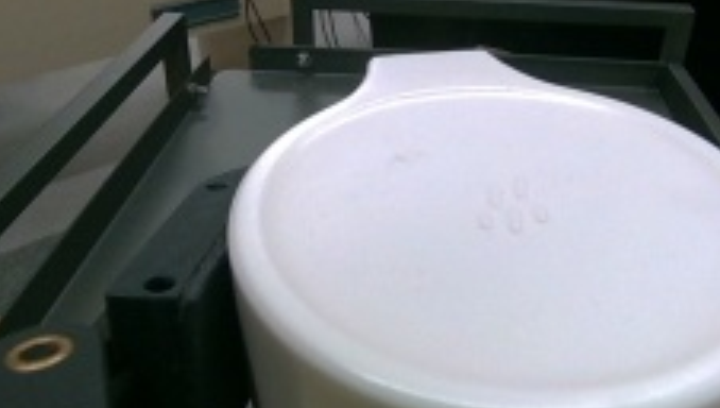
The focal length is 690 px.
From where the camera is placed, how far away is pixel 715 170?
0.08 metres

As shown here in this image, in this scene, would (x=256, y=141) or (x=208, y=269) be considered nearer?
(x=208, y=269)

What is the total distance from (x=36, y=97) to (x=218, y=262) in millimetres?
2323

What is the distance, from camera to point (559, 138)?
0.274 ft

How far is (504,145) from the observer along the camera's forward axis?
0.08m

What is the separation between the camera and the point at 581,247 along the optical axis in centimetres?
6.8

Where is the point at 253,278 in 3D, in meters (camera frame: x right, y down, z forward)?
(-0.010, 0.007, 0.066)

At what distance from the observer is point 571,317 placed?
6.1cm

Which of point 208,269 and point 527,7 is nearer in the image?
point 208,269

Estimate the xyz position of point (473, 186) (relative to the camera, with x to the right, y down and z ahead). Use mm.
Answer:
(13, -2, 77)

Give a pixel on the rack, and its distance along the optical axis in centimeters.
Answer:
(211, 129), 36.6 centimeters

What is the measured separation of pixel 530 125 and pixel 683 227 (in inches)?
0.93

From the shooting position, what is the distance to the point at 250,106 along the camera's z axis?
1.273 feet

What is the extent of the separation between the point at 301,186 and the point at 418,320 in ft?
0.08

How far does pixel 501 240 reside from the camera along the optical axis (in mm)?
70

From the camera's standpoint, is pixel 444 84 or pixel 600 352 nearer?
pixel 600 352

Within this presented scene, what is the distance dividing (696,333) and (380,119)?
0.04 m

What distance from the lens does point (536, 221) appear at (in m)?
0.07
